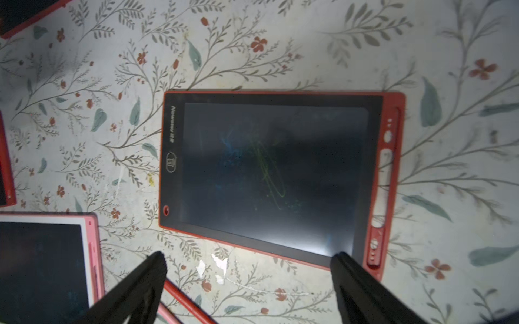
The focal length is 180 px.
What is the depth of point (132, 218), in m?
0.225
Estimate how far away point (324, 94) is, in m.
0.156
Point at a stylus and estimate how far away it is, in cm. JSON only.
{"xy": [172, 289], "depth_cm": 21.0}
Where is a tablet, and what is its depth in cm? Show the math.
Location: (274, 184)
Edge pixels: (160, 162), (395, 186)
Size in the image = sqrt((395 - 160)^2 + (186 - 162)^2) = 236 px
Actual size: about 22.6 cm
Distance from the camera = focal length * actual size / size in the image = 180 * 22.6 / 236 = 17.2 cm
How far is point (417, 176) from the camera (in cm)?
14.3
